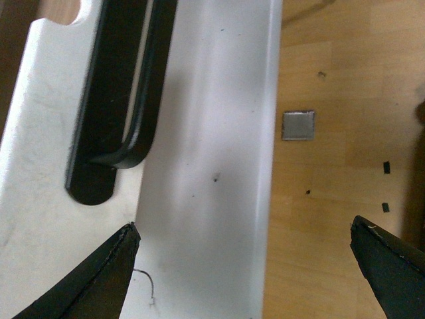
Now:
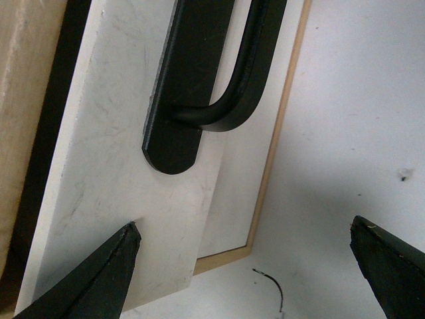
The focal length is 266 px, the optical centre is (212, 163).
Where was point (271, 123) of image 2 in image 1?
hidden
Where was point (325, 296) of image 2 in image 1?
[179, 275]
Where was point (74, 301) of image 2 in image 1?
on the gripper
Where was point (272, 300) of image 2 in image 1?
[146, 290]
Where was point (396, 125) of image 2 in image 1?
[209, 144]
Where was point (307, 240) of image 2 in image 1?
[165, 236]
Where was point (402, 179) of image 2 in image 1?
[215, 181]
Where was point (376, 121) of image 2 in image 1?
[198, 143]
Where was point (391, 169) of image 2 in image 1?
[209, 174]
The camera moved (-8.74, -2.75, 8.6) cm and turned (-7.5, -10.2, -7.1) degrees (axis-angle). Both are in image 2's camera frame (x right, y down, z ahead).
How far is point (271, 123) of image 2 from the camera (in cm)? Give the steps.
Match in image 1: hidden, so can't triangulate
Estimated depth ≈ 23.8 cm
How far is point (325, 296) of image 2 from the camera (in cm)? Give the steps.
Match in image 1: (179, 275)
Lens distortion: small
With the camera's turn undone = (179, 275) rotated by (7.5, 10.2, 7.1) degrees = (216, 233)
Shift in x = 216 − 325 = -109 px
Pixels from centre = 216 − 212 = 4 px
Depth = (focal length × move right − pixels from centre × move ahead) / shift = (266 × (-8.74) − 4 × 8.6) / (-109) = (-2324.84 − 34.4) / (-109) = -2359.24 / (-109) = 21.6 cm
